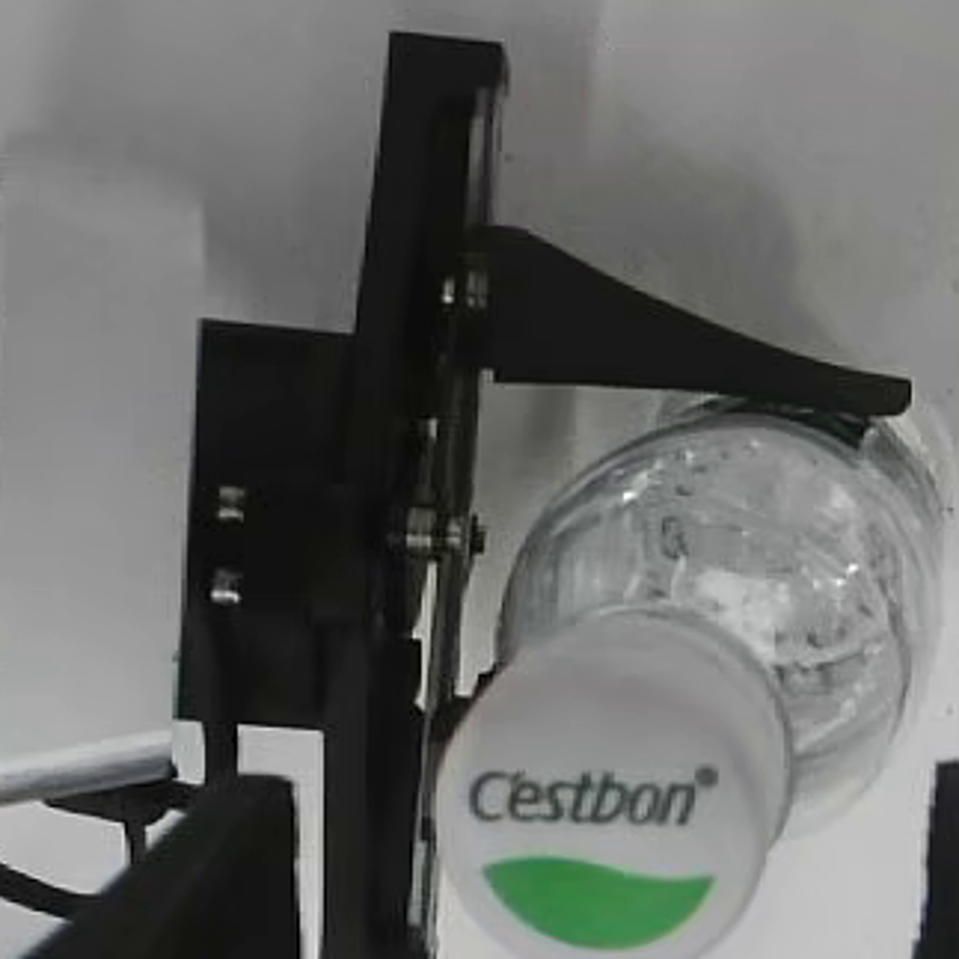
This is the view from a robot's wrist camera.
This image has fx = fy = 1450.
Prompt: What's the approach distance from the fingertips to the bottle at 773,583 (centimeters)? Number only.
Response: 6.2

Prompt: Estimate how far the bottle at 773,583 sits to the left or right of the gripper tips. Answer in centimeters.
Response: 2.0 right

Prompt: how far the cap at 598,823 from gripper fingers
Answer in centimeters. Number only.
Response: 0.5

